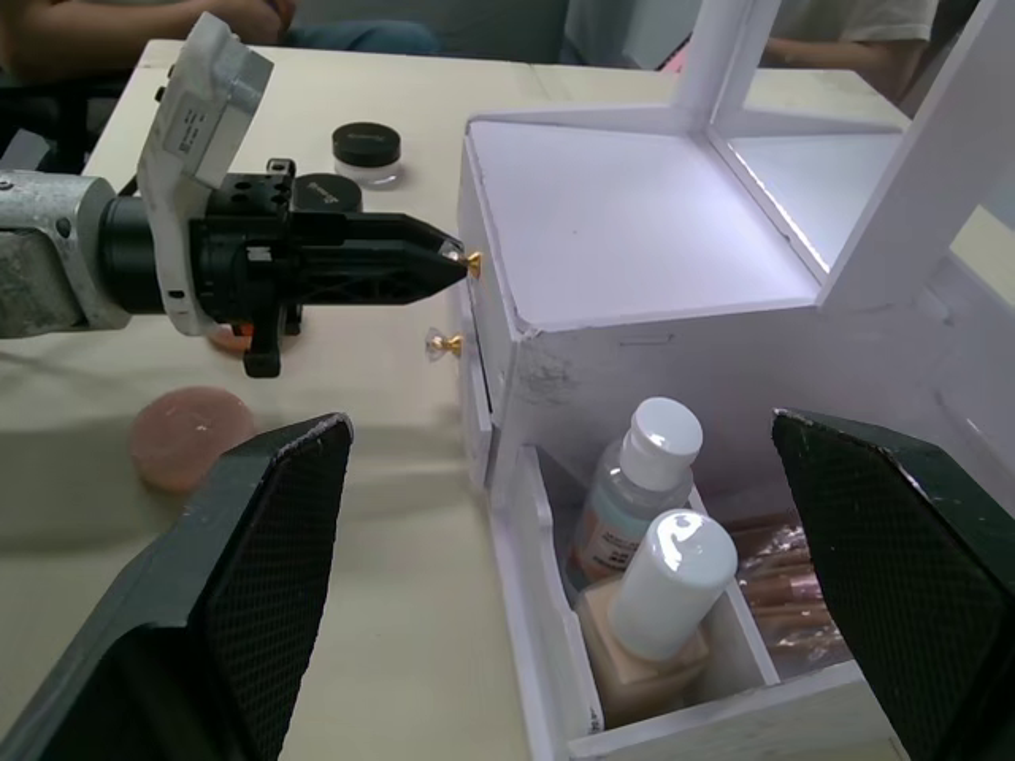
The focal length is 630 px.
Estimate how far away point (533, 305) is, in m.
0.21
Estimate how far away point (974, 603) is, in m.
0.06
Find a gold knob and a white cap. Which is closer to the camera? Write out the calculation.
Gold knob: pixel (441, 344), depth ≈ 32.1 cm
White cap: pixel (660, 447), depth ≈ 18.8 cm
Depths: 18.8 < 32.1
Answer: white cap
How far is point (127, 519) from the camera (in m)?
0.26
